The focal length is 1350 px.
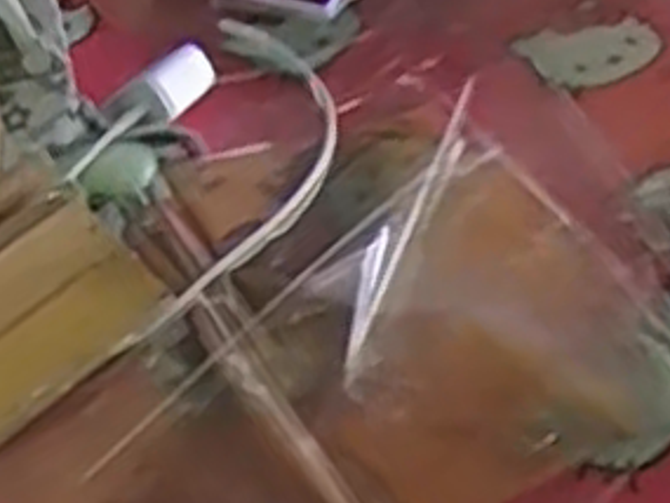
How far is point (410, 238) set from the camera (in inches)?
26.01

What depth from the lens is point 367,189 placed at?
70.5 cm

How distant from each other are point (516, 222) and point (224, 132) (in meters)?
0.175

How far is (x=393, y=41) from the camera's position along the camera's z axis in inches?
31.43

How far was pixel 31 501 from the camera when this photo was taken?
562 mm

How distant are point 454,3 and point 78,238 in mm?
319

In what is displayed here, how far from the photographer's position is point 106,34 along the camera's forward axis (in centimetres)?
85.1

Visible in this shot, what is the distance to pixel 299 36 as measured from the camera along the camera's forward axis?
80.3 centimetres

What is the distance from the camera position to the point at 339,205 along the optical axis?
70.0 centimetres

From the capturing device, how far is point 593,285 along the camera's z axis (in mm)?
626

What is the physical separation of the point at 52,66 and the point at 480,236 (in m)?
0.237

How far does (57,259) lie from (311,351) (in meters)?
0.123

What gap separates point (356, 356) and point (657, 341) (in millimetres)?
132

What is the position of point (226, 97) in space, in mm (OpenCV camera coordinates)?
(-61, -86, 758)

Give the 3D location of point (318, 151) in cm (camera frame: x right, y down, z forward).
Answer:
(-0.9, -5.2, 72.1)

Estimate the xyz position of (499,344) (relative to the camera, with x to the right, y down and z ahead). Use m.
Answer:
(0.072, 0.042, 0.610)

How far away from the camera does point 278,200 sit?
68.9 centimetres
